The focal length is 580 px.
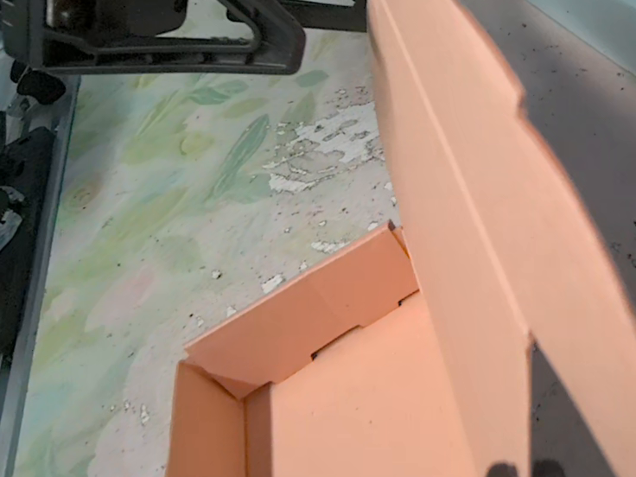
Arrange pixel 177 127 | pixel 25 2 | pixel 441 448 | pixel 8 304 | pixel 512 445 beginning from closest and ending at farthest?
pixel 512 445
pixel 25 2
pixel 441 448
pixel 8 304
pixel 177 127

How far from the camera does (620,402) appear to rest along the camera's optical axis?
6.7cm

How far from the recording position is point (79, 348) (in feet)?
1.308

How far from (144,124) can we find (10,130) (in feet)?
0.514

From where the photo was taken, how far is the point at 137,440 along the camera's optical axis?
13.21 inches

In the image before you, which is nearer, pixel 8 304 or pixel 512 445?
pixel 512 445

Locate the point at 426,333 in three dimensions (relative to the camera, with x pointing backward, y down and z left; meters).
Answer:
(-0.266, 0.040, -0.050)

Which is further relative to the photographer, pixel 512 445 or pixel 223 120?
pixel 223 120

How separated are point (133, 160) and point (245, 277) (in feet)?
0.568

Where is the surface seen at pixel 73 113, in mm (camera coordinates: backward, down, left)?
(-576, -102, 190)

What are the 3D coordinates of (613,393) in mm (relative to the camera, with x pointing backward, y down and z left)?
(-68, 19, -36)

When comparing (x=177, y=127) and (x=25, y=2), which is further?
(x=177, y=127)

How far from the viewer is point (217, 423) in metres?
0.286

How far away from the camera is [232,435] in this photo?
28.9cm

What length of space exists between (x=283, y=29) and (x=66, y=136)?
1.325ft

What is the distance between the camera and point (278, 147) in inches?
15.86

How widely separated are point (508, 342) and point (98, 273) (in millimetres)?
369

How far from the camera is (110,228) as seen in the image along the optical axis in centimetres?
45.0

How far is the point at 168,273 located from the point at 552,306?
1.097ft

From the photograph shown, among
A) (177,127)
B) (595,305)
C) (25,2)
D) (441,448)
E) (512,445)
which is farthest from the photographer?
(177,127)

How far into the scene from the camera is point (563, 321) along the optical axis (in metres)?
0.075

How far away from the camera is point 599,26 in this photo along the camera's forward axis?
11.07 inches

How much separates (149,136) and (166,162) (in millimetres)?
39
